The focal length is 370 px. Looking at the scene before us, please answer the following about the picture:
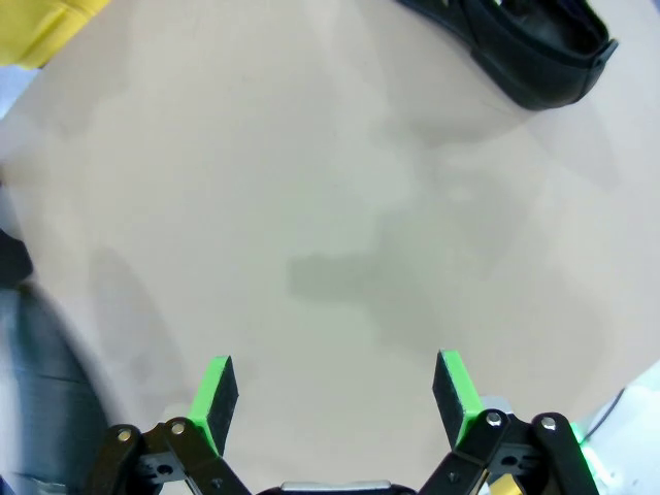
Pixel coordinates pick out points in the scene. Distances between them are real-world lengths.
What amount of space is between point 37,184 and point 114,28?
18.3 centimetres

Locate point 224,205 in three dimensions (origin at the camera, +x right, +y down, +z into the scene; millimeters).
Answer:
(-85, -40, 291)

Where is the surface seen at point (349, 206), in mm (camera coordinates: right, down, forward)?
(14, -37, 281)

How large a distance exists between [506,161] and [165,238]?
28.7 cm

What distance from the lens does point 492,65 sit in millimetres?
231

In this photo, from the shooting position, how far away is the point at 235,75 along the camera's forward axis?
274 millimetres

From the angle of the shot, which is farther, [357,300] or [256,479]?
[256,479]

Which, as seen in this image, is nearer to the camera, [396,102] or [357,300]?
[396,102]

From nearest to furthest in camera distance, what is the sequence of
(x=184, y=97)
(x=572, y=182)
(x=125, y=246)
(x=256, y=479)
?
1. (x=572, y=182)
2. (x=184, y=97)
3. (x=125, y=246)
4. (x=256, y=479)

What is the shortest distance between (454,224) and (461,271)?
0.123 feet

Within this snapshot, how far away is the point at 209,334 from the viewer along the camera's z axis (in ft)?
1.017

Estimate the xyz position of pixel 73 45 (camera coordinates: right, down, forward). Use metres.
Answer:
(-0.272, -0.222, 0.284)

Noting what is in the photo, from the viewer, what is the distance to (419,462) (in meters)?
0.308

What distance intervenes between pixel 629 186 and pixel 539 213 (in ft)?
0.332

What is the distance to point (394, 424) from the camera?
30.4 centimetres

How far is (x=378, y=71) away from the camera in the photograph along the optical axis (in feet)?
0.859

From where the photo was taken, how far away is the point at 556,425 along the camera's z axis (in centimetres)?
8.0

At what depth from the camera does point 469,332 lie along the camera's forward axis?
0.285m

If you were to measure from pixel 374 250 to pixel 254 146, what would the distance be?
12.4cm

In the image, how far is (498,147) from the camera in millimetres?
260

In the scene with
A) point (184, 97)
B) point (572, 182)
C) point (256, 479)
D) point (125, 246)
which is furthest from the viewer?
point (256, 479)

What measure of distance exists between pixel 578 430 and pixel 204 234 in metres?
0.538
